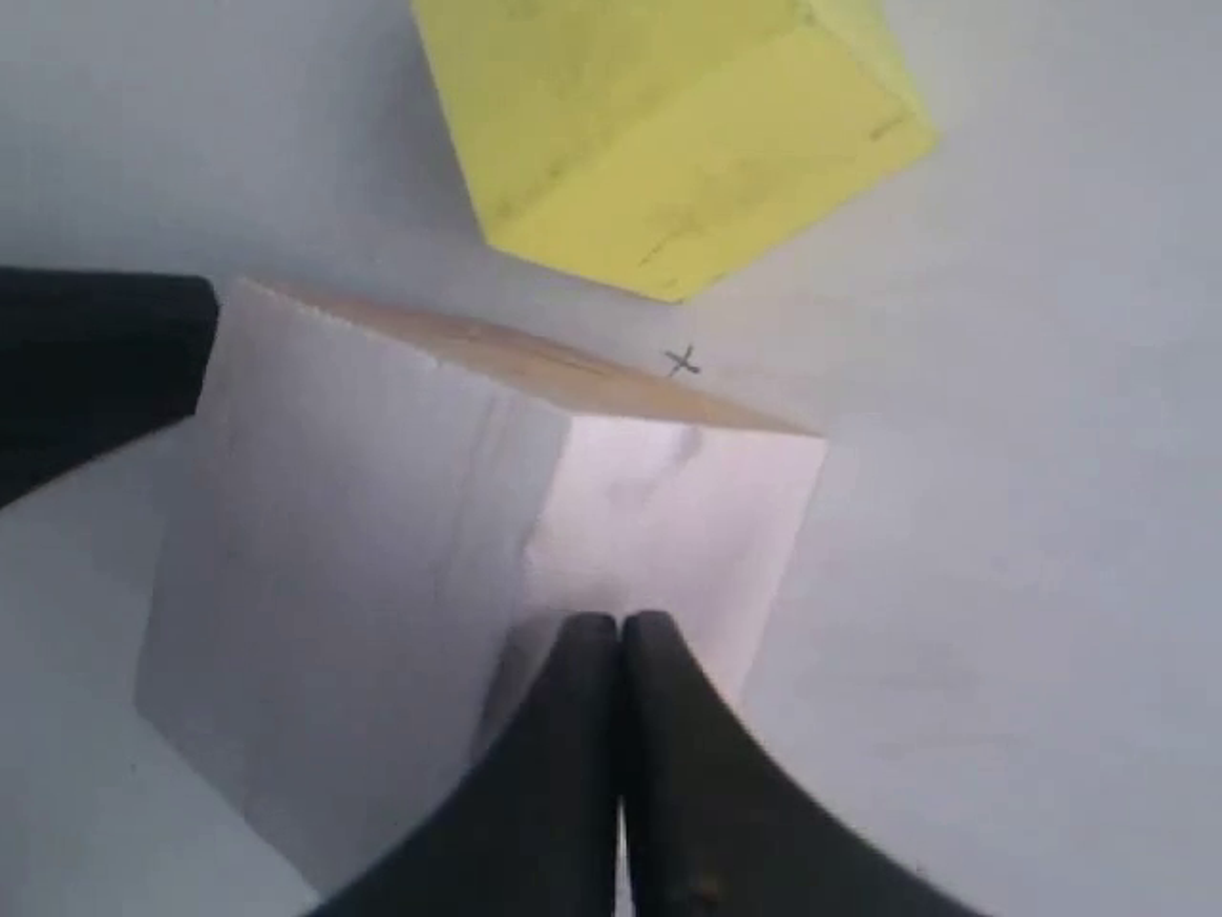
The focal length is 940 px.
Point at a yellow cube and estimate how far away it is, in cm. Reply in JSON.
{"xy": [646, 142], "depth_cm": 13.8}
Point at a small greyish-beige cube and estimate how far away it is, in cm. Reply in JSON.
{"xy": [417, 486], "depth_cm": 12.8}
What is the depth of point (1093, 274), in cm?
15.5
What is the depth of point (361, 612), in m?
0.133
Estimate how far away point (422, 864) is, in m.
0.067
